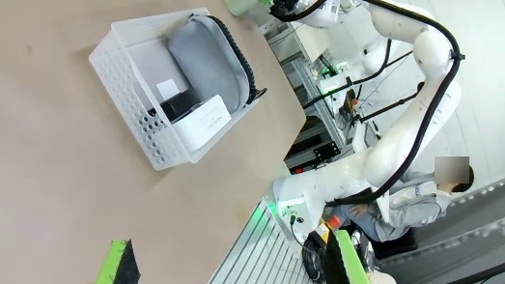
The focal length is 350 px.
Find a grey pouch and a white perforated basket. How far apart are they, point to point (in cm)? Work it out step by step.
Grey pouch: pixel (202, 45), depth ~ 61.0 cm
White perforated basket: pixel (114, 65), depth ~ 45.3 cm
Gap in the image plane ~ 13.5 cm
Depth gap = 61.0 - 45.3 = 15.7 cm
Straight-line distance = sqrt(gap in the image plane**2 + depth gap**2) = sqrt(13.5**2 + 15.7**2) = 20.7 cm
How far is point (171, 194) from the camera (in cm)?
50.7
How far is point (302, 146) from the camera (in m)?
2.181
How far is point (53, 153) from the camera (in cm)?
37.9
